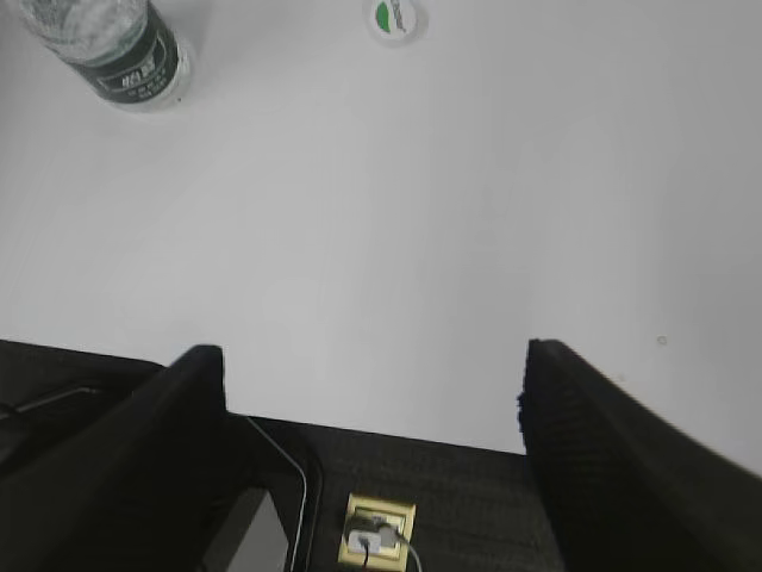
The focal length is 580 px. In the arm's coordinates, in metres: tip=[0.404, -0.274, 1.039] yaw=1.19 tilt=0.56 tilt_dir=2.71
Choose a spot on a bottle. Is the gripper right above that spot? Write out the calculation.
Bottle: pixel (117, 42)
Spot straight below the gripper: (357, 355)
Gap right in the picture ~ -0.123 m
Gap up in the picture ~ 0.161 m
Picture right, in the arm's axes = (cos(yaw), sin(yaw)) = (cos(1.19), sin(1.19)) = (0.372, 0.928)
Picture up, in the arm's axes = (-sin(yaw), cos(yaw)) = (-0.928, 0.372)
Move = gap right * picture right + gap up * picture up = -0.123 * (0.372, 0.928) + 0.161 * (-0.928, 0.372) = (-0.195, -0.054) m
Goal = tip + move = (0.404, -0.274) + (-0.195, -0.054) = (0.209, -0.328) m
Distance to move = sqrt((-0.195)**2 + (-0.054)**2) = 0.202 m
Lined up (within 0.02 m)? 0.202 >= 0.02, so no
